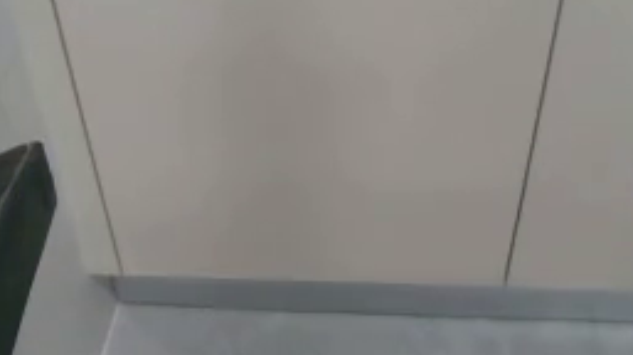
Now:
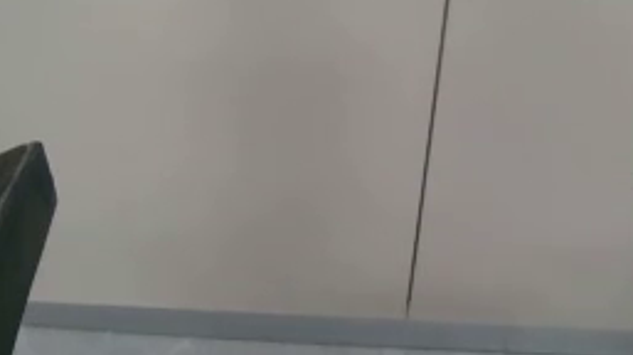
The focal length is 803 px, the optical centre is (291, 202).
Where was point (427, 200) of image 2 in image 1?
[535, 167]
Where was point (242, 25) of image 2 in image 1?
out of view
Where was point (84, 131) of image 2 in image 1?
[209, 105]
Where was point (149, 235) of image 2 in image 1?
[262, 207]
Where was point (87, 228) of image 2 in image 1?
[202, 201]
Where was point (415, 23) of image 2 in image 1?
out of view
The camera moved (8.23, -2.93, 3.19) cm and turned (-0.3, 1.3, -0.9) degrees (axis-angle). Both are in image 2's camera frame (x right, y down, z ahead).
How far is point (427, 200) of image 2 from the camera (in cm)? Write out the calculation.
Match in image 1: (535, 167)
Lens distortion: small
With the camera's turn undone = (535, 167) rotated by (0.3, -1.3, 0.9) degrees = (516, 167)
Parallax in x = 516 - 427 = 89 px
Pixels from centre = 516 - 291 = 225 px
Depth = (focal length · move right - pixels from centre · move ahead) / parallax = (803 · 8.23 - 225 · 3.19) / 89 = (6608.69 - 717.75) / 89 = 5890.94 / 89 = 66.2 cm
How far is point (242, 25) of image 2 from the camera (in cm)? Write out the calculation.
Match in image 1: out of view, so can't triangulate
Depth by eye ≈ 56.2 cm
